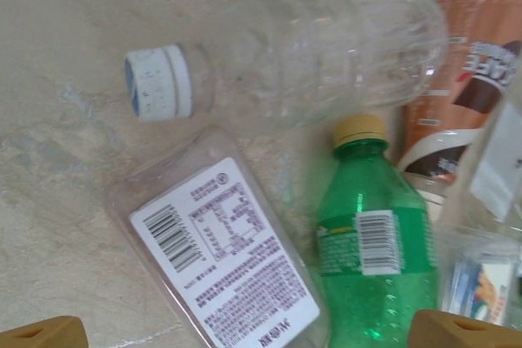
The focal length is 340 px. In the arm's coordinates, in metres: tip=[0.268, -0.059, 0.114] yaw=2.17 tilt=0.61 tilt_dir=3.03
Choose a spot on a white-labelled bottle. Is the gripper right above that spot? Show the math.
White-labelled bottle: at (228, 277)
Spot straight below the gripper: (187, 283)
Error right in the image: about 0.018 m
Error up in the image: about 0.002 m
Image right, in the arm's axes = (cos(yaw), sin(yaw)) = (cos(2.17), sin(2.17)) = (-0.564, 0.826)
Image up, in the arm's axes = (-sin(yaw), cos(yaw)) = (-0.826, -0.564)
Move = error right * image right + error up * image up = 0.018 * (-0.564, 0.826) + 0.002 * (-0.826, -0.564) = (-0.012, 0.014) m
Target = tip + move = (0.268, -0.059) + (-0.012, 0.014) = (0.256, -0.045) m
Distance to move = sqrt((-0.012)^2 + 0.014^2) = 0.018 m
Lined up (within 0.02 m)? 0.018 < 0.02, so yes
